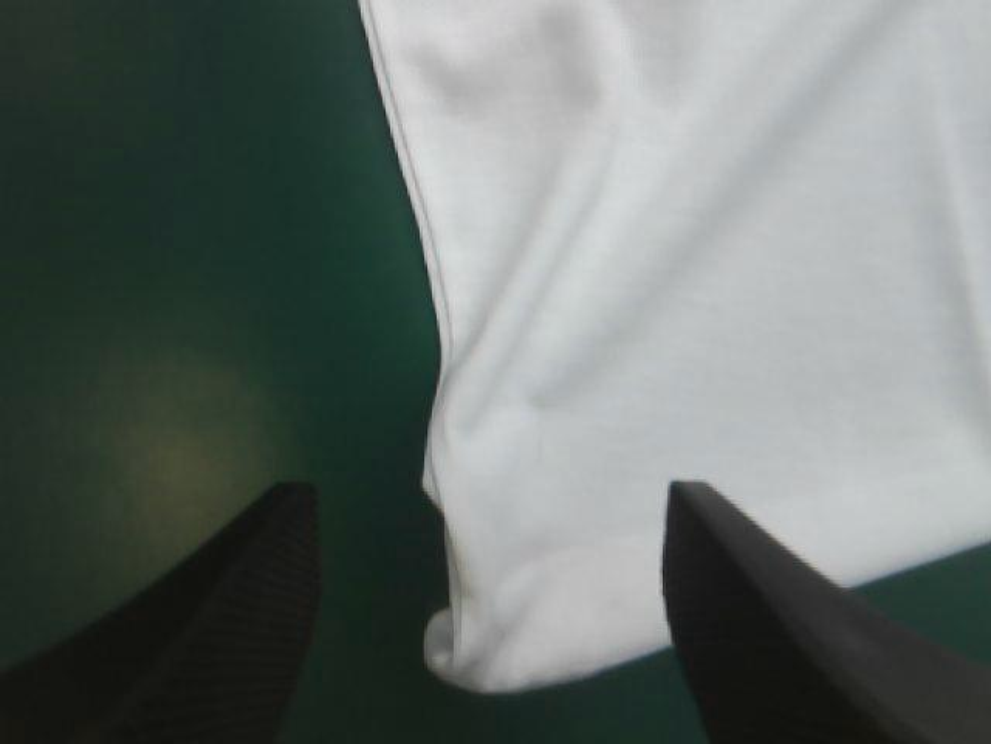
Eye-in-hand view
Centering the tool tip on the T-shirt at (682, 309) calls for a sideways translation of fifty-four millimetres right.
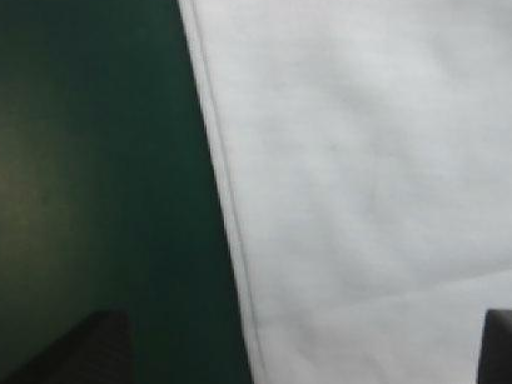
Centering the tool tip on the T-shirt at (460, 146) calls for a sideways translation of forty-two millimetres right.
